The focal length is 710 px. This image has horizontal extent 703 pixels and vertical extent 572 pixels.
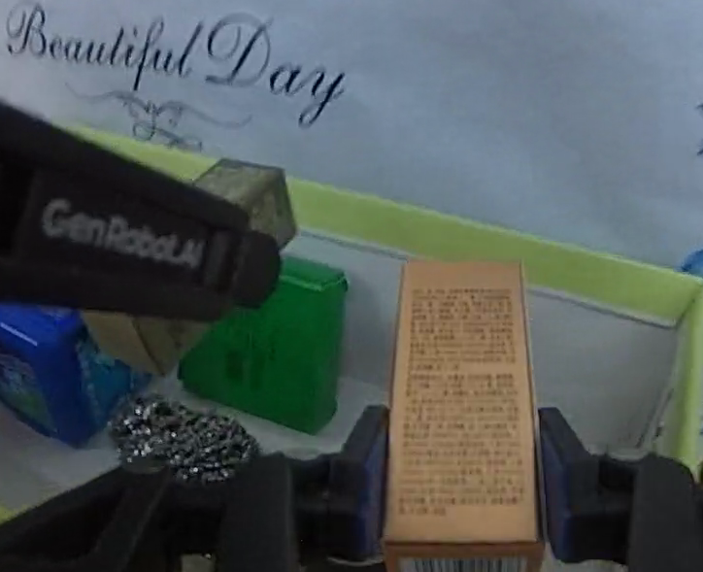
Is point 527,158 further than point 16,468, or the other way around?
point 16,468

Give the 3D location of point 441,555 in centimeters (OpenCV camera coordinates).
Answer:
(1.4, 4.6, 11.6)

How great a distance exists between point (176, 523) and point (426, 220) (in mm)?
168

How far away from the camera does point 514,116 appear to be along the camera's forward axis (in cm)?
21.6

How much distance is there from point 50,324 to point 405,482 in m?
0.17

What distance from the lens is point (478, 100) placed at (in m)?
0.22

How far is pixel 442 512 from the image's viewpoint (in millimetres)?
119

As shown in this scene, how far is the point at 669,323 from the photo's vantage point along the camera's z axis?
21.8cm

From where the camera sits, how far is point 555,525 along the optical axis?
0.322 ft

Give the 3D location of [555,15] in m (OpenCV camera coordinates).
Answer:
(0.058, -0.079, 0.194)

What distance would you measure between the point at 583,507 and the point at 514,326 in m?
0.06

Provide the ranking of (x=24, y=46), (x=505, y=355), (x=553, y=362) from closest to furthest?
(x=505, y=355), (x=553, y=362), (x=24, y=46)

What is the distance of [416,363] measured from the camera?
0.15 metres

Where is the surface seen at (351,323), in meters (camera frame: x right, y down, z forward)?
(0.000, 0.014, 0.272)

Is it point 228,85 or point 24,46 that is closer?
point 228,85

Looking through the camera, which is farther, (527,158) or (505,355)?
(527,158)

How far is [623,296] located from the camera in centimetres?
22.3

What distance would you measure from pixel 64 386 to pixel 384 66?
16.3 centimetres

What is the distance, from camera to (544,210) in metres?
0.23

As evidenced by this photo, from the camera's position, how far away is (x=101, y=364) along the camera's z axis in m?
0.27

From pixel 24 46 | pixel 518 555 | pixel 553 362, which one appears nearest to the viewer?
pixel 518 555

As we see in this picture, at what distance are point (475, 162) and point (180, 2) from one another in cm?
12.2

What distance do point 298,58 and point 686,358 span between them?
0.16m
